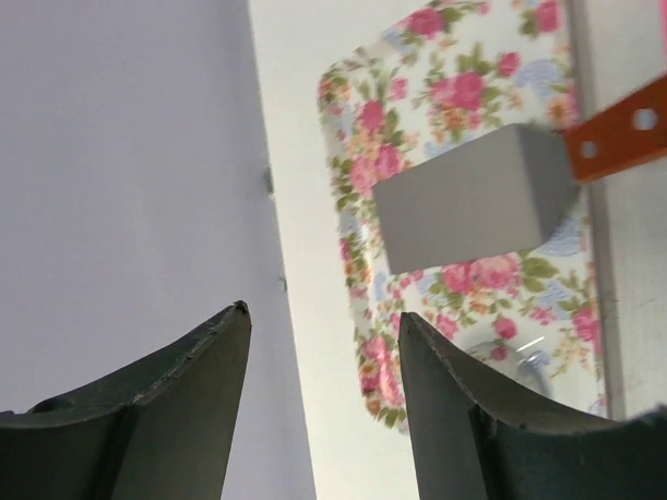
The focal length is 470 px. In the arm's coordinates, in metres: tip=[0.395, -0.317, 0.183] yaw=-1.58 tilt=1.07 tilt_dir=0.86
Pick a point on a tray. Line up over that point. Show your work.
Tray: at (464, 72)
Spot straight below the gripper: (592, 248)
Gap right in the picture ≈ -0.092 m
Gap up in the picture ≈ 0.092 m
Picture right, in the arm's axes = (cos(yaw), sin(yaw)) = (cos(-1.58), sin(-1.58)) = (-0.009, -1.000)
Picture up, in the arm's axes = (-sin(yaw), cos(yaw)) = (1.000, -0.009)
Move = gap right × picture right + gap up × picture up = -0.092 × (-0.009, -1.000) + 0.092 × (1.000, -0.009) = (0.093, 0.091) m
New position = tip + move = (0.395, -0.317) + (0.093, 0.091) = (0.488, -0.226) m
Length of the move = √(0.093² + 0.091²) = 0.130 m
Lined up before moving (within 0.02 m)? 0.130 ≥ 0.02, so no
